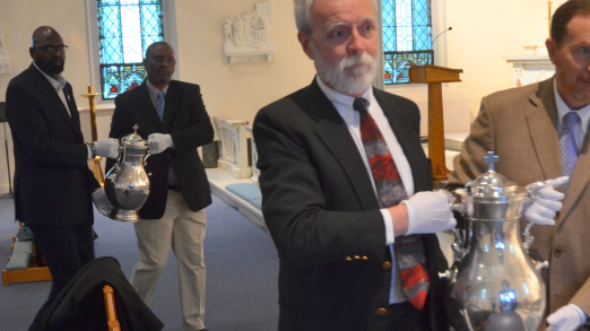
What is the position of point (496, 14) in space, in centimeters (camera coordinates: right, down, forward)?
(330, -248, 1352)

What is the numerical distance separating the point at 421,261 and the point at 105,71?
11348 millimetres

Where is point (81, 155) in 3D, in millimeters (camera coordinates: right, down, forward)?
(-1001, -47, 4049)

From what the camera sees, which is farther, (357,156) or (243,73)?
(243,73)

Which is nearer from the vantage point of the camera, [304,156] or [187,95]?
[304,156]

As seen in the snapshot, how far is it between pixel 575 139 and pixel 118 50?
1136 centimetres

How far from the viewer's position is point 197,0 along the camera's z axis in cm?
1236

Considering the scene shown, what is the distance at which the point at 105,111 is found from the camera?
12.2 metres

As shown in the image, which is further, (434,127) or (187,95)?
(434,127)

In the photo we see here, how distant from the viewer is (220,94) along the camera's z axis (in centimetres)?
1252

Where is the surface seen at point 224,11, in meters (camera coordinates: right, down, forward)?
(-1.03, -2.26, 12.49)

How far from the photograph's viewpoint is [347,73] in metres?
1.68

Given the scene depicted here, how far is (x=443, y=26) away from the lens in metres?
13.5

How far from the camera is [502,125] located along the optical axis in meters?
1.97

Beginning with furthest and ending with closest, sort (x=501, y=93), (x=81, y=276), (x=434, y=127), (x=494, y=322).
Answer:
(x=434, y=127) → (x=81, y=276) → (x=501, y=93) → (x=494, y=322)

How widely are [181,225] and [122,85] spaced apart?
8636mm

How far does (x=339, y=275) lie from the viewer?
5.59ft

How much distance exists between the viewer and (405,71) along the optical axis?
45.1 ft

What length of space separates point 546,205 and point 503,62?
12431 mm

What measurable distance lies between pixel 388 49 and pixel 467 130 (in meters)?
1.87

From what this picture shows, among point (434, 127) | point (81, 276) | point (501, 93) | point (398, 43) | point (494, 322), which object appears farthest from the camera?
point (398, 43)

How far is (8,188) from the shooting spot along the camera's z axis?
11.6 metres

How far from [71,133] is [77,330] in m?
0.97
